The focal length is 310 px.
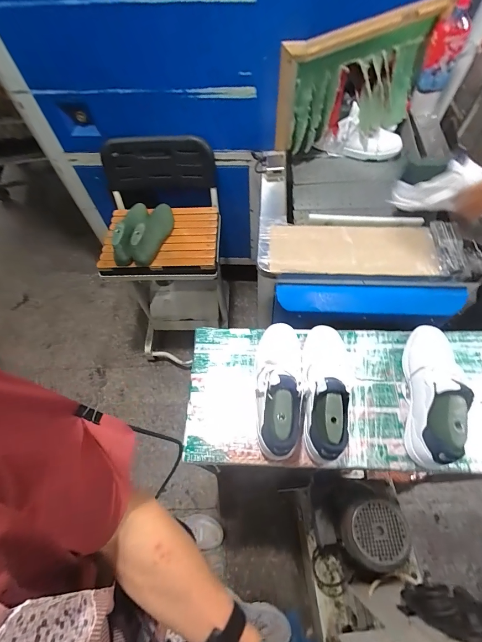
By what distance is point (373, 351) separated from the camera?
30.21 inches

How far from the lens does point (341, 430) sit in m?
0.572

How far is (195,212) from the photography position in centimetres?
112.2

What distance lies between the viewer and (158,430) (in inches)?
54.49

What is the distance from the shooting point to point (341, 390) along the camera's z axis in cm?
58.4

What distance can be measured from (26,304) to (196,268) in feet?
3.916

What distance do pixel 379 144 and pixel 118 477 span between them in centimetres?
117.1

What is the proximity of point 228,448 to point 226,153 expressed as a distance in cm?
92.6

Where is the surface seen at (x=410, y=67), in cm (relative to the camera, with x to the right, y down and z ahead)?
(54.6, -81.5, 100.0)

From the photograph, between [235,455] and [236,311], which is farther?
[236,311]

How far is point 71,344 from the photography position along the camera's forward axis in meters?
1.594

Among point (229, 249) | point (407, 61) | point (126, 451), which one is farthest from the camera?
point (229, 249)

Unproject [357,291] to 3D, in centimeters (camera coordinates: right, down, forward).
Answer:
(31.1, -7.7, 82.7)

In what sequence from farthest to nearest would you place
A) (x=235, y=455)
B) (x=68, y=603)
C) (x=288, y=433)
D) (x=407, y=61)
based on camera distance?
(x=407, y=61)
(x=235, y=455)
(x=288, y=433)
(x=68, y=603)

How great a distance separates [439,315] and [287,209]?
0.545 meters

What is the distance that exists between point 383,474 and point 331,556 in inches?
14.23

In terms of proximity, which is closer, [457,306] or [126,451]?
[126,451]

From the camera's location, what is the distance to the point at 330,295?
83.8cm

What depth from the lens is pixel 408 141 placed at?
106.7 cm

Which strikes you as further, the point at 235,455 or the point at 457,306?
the point at 457,306

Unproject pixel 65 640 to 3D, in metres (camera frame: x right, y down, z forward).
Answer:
(-0.126, 0.230, 0.224)

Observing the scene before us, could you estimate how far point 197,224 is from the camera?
110.1 centimetres

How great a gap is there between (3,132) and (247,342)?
7.029 feet
